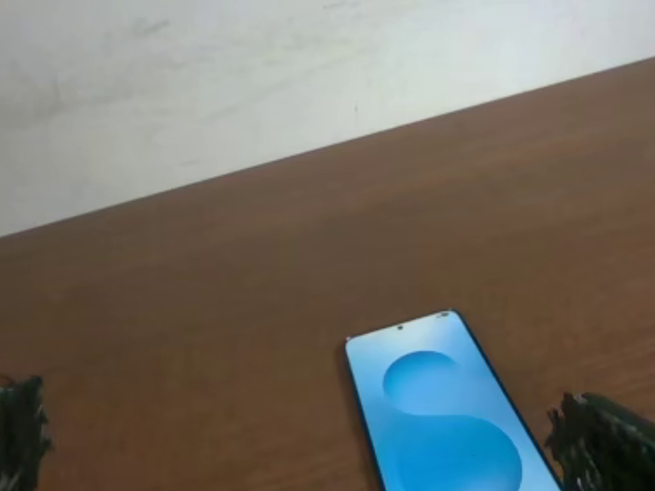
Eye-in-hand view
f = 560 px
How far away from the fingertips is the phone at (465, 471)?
About 20.1 centimetres.

